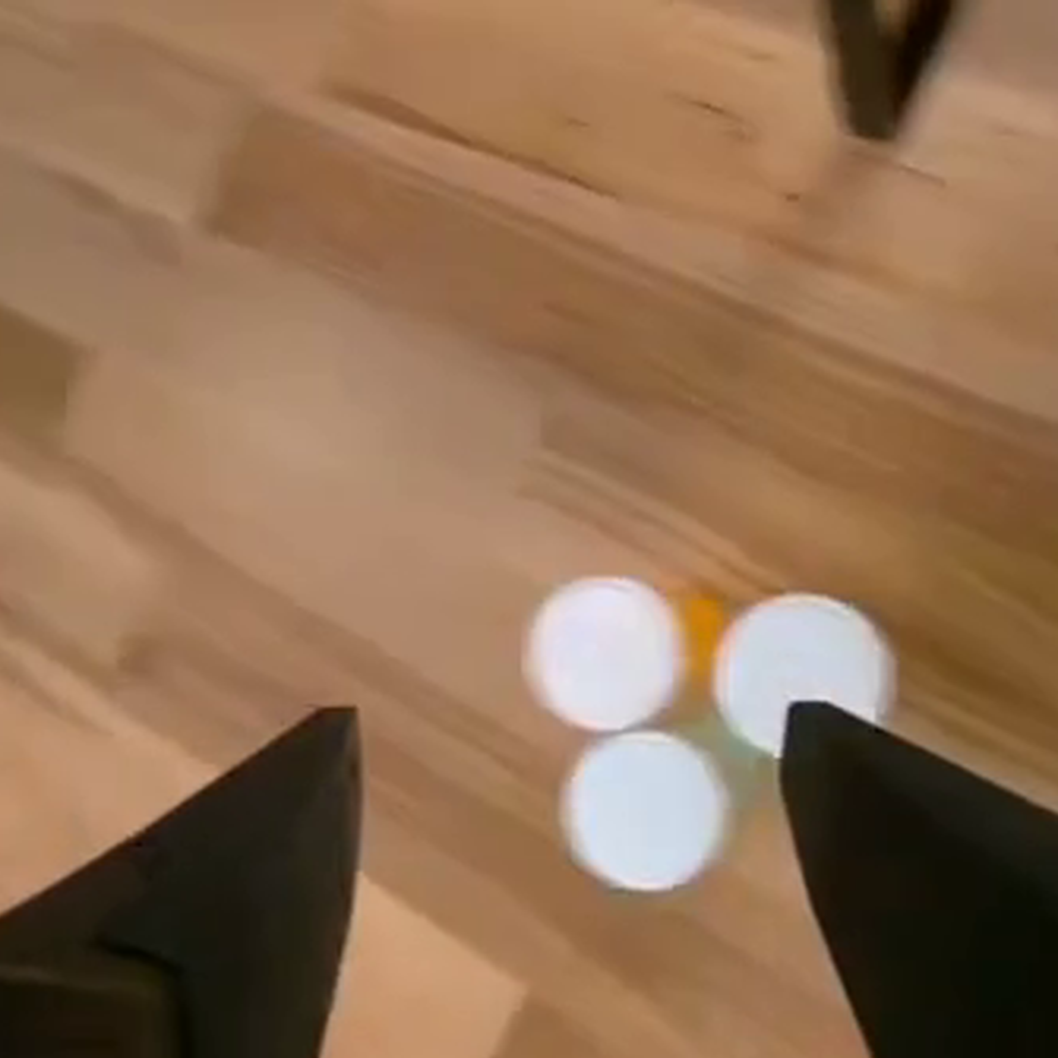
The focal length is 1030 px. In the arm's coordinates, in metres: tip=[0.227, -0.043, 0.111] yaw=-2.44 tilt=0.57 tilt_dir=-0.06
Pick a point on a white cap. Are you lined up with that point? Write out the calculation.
White cap: at (803, 652)
Spot straight below the gripper: (719, 692)
Gap right in the image ≈ 0.012 m
Gap up in the image ≈ 0.007 m
Image right, in the arm's axes = (cos(yaw), sin(yaw)) = (cos(-2.44), sin(-2.44)) = (-0.764, -0.645)
Image up, in the arm's axes = (-sin(yaw), cos(yaw)) = (0.645, -0.764)
Move = gap right * image right + gap up * image up = 0.012 * (-0.764, -0.645) + 0.007 * (0.645, -0.764) = (-0.005, -0.013) m
Goal = tip + move = (0.227, -0.043) + (-0.005, -0.013) = (0.222, -0.056) m
Length of the move = sqrt((-0.005)^2 + (-0.013)^2) = 0.014 m
Lined up (within 0.02 m)? 0.014 < 0.02, so yes
